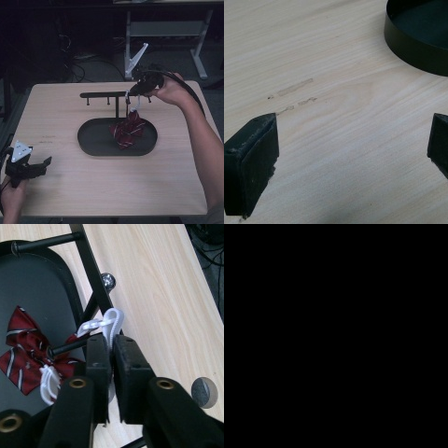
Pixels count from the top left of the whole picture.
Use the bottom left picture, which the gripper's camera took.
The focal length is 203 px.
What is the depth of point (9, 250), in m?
0.304
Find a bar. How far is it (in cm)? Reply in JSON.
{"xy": [88, 256], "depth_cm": 12.3}
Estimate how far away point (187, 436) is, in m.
0.049
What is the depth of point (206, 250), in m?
1.293
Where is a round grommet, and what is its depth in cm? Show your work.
Pixel: (203, 392)
Opposite edges: (194, 381), (215, 402)
Apparent span = √((215 - 194)² + (402 - 381)²) = 30 px
Actual span ≈ 4.9 cm
Depth = focal length · actual span / apparent span = 203 · 4.9 / 30 = 33.2 cm
